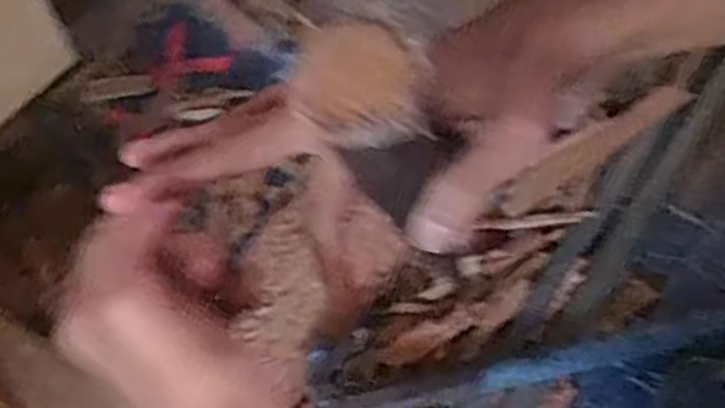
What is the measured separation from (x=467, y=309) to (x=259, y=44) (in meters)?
0.347

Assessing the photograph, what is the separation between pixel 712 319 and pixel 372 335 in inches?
10.68

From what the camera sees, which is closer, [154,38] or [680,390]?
[680,390]

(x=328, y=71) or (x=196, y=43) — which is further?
(x=196, y=43)

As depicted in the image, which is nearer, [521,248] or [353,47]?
[353,47]

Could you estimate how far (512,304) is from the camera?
669 mm

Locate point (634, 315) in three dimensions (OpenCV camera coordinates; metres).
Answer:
(0.219, 0.090, 0.675)

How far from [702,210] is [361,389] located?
0.332m

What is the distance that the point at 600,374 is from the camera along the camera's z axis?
0.644 m

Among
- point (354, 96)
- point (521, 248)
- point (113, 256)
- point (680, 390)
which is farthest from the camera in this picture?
point (521, 248)

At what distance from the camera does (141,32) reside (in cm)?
81.3

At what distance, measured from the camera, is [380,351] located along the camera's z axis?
63.9 cm

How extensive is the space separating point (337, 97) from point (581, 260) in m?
0.472

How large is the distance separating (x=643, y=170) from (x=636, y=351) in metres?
0.161

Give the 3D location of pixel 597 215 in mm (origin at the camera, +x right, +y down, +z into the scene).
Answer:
(197, 10, 713)

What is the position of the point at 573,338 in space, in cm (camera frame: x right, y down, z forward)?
(16.6, 10.6, 65.8)

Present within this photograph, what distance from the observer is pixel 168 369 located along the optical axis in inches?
10.55

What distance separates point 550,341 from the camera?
65.5cm

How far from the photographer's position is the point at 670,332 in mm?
664

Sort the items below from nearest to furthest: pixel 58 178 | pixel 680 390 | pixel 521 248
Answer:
pixel 680 390, pixel 521 248, pixel 58 178

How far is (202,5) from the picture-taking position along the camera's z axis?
832 millimetres

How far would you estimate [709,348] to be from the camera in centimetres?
64.6

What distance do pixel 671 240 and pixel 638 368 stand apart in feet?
0.403
